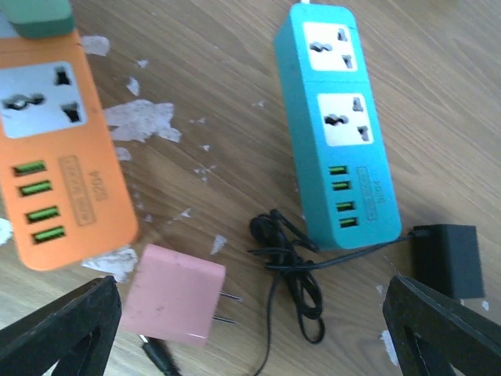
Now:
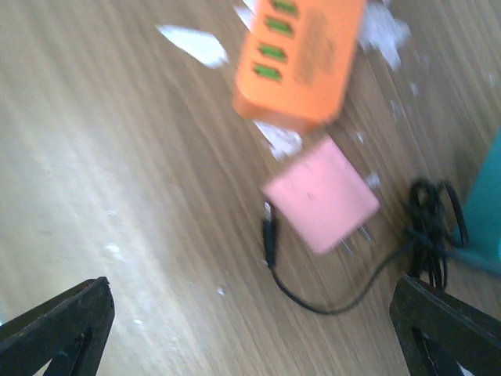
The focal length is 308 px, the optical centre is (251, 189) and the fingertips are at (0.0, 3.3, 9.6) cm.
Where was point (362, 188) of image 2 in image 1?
[203, 266]
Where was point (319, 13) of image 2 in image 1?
[67, 156]
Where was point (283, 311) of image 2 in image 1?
out of view
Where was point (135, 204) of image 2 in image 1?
out of view
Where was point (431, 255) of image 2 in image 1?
[298, 276]
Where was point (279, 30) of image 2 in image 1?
[38, 190]
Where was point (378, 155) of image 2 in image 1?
[210, 218]
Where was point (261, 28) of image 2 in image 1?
[19, 201]
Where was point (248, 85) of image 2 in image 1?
[36, 258]
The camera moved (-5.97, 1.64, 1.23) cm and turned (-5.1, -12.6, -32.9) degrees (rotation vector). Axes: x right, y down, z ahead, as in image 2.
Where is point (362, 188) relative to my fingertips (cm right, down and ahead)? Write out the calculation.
In image 1: (203, 266)
Lens distortion: small
With the camera's turn undone = (203, 266) rotated by (5.1, 12.6, 32.9) degrees = (242, 219)
Disparity in x = 242 - 362 = -120 px
Pixels from centre = 242 - 251 = -9 px
Depth = (focal length · move right - pixels from centre · move ahead) / disparity = (308 · (-5.97) - (-9) · 1.23) / (-120) = (-1838.76 - (-11.07)) / (-120) = -1827.69 / (-120) = 15.2 cm
Right of the camera = (x - centre x) · depth / focal length = (362 - 251) · 15.2 / 308 = 5.5 cm
Down from the camera = (y - centre y) · depth / focal length = (188 - 189) · 15.2 / 308 = 0.0 cm
From the fingertips = (right, down, depth) - fingertips = (5.5, 0.0, 15.2) - (0.0, 3.3, 9.6) = (5.5, -3.3, 5.6) cm
If I closed now, would that point be between the fingertips? no
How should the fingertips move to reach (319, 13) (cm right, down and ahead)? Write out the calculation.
In image 1: (67, 156)
Lens distortion: small
With the camera's turn undone = (67, 156) rotated by (5.1, 12.6, 32.9) degrees = (193, 62)
Disparity in x = 193 - 319 = -126 px
Pixels from centre = 193 - 251 = -58 px
Depth = (focal length · move right - pixels from centre · move ahead) / disparity = (308 · (-5.97) - (-58) · 1.23) / (-126) = (-1838.76 - (-71.34)) / (-126) = -1767.42 / (-126) = 14.0 cm
Right of the camera = (x - centre x) · depth / focal length = (319 - 251) · 14.0 / 308 = 3.1 cm
Down from the camera = (y - centre y) · depth / focal length = (13 - 189) · 14.0 / 308 = -8.0 cm
From the fingertips = (right, down, depth) - fingertips = (3.1, -8.0, 14.0) - (0.0, 3.3, 9.6) = (3.1, -11.3, 4.4) cm
If I closed now, would that point be between the fingertips? no
